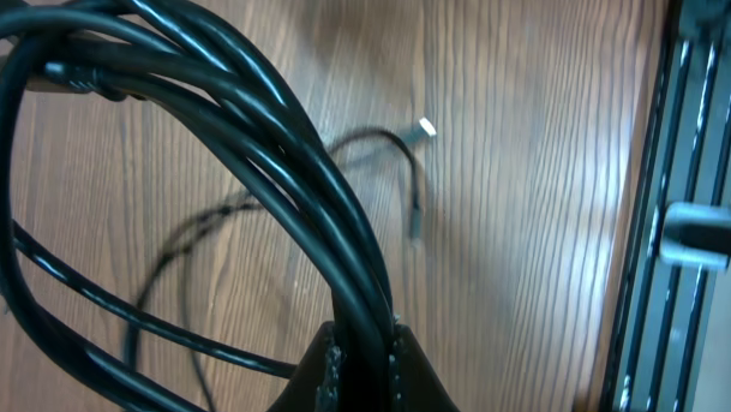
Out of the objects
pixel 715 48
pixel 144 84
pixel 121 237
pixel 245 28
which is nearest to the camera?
pixel 144 84

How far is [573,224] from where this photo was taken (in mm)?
336

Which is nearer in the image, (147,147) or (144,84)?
(144,84)

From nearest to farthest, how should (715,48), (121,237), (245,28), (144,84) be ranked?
(144,84)
(715,48)
(245,28)
(121,237)

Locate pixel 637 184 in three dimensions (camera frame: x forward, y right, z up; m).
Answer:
(0.328, 0.234, 0.019)

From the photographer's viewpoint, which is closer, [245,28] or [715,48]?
[715,48]

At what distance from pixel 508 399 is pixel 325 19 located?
0.39 metres

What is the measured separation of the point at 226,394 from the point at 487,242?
0.29 meters

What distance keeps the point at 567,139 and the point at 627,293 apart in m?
0.14

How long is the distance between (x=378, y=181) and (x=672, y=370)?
11.42 inches

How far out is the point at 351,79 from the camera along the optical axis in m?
0.36

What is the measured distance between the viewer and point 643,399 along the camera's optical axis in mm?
316

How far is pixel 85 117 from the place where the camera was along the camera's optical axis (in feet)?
1.30

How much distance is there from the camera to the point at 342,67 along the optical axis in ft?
1.18

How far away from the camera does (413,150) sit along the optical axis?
353mm

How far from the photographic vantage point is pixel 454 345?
1.159 feet

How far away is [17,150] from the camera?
409mm

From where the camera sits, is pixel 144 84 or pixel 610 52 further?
pixel 610 52

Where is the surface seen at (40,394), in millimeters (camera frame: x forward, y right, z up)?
(414, -341, -198)

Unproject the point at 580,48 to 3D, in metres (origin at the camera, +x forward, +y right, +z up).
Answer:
(0.331, 0.186, 0.136)

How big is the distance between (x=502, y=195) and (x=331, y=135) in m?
0.16

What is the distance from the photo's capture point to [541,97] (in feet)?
1.10

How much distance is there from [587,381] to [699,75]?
271 millimetres
